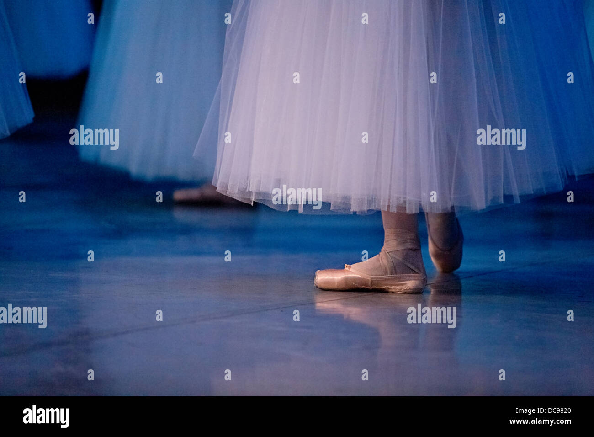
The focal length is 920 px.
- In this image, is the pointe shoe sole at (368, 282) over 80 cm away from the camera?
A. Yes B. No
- A. Yes
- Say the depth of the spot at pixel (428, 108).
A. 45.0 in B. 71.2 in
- B. 71.2 in
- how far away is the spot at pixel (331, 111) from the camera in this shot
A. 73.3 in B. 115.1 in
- A. 73.3 in
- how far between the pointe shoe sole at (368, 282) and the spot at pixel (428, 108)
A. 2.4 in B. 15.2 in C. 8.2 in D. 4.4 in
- B. 15.2 in
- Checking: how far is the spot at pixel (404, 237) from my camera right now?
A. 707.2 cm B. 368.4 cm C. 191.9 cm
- C. 191.9 cm
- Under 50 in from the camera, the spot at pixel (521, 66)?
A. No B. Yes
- A. No
